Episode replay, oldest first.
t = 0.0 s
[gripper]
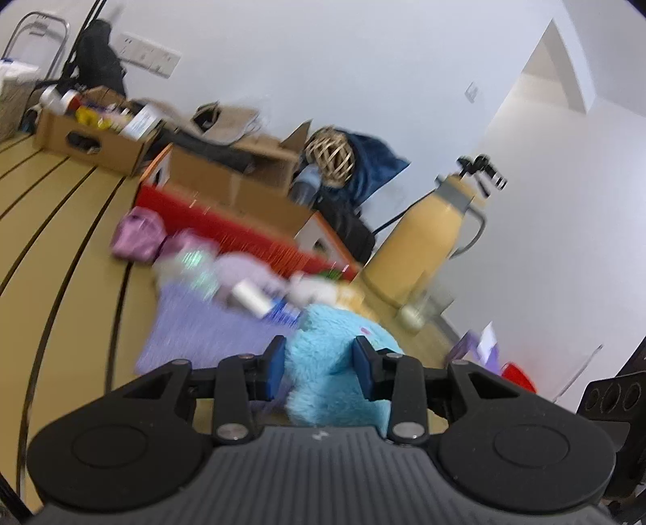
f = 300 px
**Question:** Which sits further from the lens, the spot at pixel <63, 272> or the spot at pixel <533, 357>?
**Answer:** Out of the spot at pixel <533, 357> and the spot at pixel <63, 272>, the one further from the camera is the spot at pixel <533, 357>.

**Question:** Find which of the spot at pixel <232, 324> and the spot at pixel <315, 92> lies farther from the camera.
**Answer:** Of the spot at pixel <232, 324> and the spot at pixel <315, 92>, the one with the larger depth is the spot at pixel <315, 92>.

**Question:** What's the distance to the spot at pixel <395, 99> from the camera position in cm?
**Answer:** The camera sees the spot at pixel <395, 99> at a depth of 112.9 centimetres.

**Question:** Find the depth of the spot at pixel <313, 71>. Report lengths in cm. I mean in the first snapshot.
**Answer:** The distance from the camera to the spot at pixel <313, 71> is 95.3 centimetres.

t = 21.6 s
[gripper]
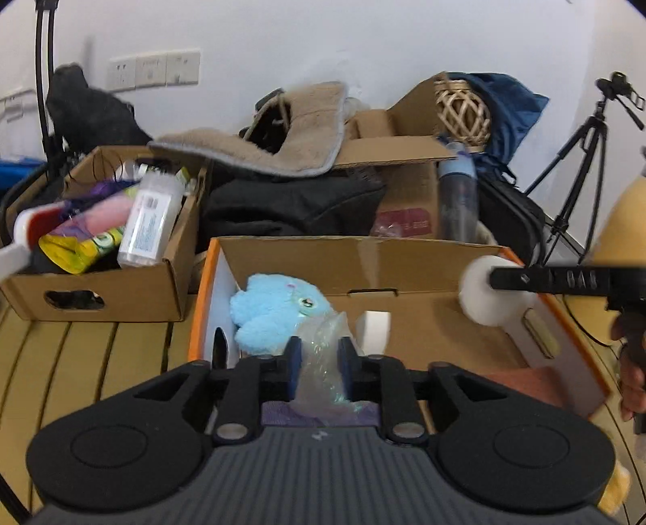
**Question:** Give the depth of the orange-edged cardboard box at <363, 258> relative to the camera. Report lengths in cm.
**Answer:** The estimated depth of the orange-edged cardboard box at <363, 258> from the camera is 30.0 centimetres.

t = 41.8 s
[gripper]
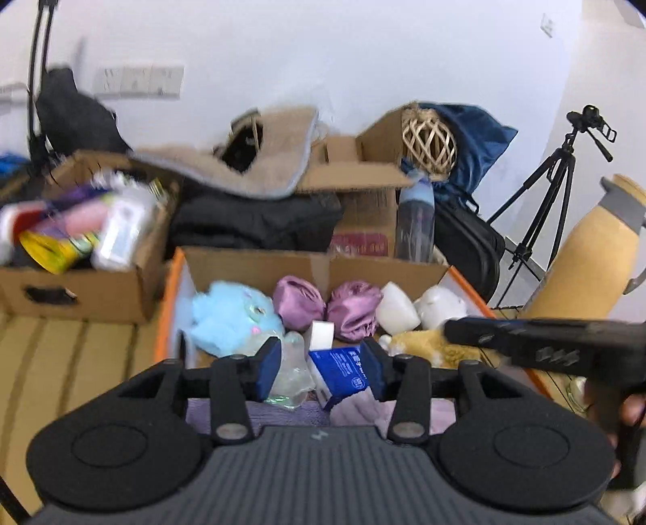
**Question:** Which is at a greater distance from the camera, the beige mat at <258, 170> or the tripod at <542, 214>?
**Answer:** Of the beige mat at <258, 170> and the tripod at <542, 214>, the more distant from the viewpoint is the tripod.

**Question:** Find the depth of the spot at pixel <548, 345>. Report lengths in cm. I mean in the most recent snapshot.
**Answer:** Seen from the camera, the spot at pixel <548, 345> lies at a depth of 13.0 centimetres.

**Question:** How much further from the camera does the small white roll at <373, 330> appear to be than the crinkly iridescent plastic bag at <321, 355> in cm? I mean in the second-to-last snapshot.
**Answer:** Along the optical axis, the small white roll at <373, 330> is offset behind the crinkly iridescent plastic bag at <321, 355> by 10.2 centimetres.

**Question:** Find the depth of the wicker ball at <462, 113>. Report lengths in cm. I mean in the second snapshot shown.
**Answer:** The estimated depth of the wicker ball at <462, 113> from the camera is 61.6 centimetres.

